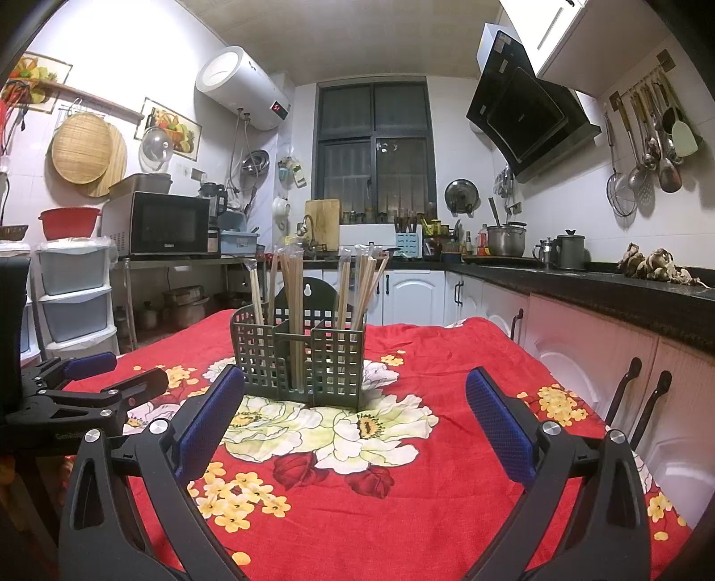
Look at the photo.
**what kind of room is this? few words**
A home-style kitchen

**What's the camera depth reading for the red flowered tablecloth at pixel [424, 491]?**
18.1 centimeters.

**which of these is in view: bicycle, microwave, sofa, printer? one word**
Microwave

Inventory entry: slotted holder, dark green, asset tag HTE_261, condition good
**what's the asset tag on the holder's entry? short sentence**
The asset tag is HTE_261.

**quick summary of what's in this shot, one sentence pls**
A gripper with blue-padded fingers faces a dark green slotted holder full of thin sticks on a red flowered cloth, with kitchen cabinets, a microwave and a range hood behind it.

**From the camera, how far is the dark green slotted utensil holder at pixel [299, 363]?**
34.6 centimeters.

